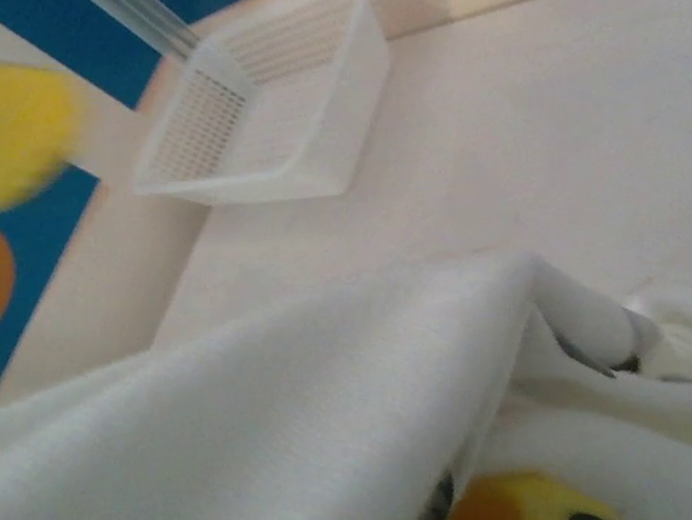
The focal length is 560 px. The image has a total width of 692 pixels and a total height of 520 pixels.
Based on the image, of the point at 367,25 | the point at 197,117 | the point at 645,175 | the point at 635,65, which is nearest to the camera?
the point at 645,175

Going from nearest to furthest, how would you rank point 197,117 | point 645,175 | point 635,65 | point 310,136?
point 645,175
point 635,65
point 310,136
point 197,117

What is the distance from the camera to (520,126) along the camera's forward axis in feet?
1.615

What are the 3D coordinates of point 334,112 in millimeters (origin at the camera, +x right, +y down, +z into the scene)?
(-11, -144, 547)

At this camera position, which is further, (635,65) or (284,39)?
(284,39)

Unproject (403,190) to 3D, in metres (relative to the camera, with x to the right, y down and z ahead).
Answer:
(0.057, -0.069, 0.557)

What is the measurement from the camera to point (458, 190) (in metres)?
0.509

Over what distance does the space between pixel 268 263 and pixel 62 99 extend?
0.457 metres

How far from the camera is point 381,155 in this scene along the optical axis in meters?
0.603

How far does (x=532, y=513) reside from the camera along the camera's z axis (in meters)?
0.064

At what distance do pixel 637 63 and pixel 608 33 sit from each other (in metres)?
0.049

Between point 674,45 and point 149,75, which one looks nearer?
point 674,45

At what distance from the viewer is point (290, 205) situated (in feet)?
2.215

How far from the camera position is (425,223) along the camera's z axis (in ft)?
1.699

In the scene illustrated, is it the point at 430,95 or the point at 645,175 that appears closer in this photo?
the point at 645,175

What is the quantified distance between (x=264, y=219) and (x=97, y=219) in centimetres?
23.1

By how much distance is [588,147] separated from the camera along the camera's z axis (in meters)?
0.437

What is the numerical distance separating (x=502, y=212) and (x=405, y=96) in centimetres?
21.8

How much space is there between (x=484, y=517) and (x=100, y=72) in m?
0.813

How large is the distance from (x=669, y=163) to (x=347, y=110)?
30.7cm

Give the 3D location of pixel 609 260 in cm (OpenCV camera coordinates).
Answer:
(18.8, 0.1, 38.7)

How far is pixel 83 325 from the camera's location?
73.8cm

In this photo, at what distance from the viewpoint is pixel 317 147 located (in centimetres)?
53.1
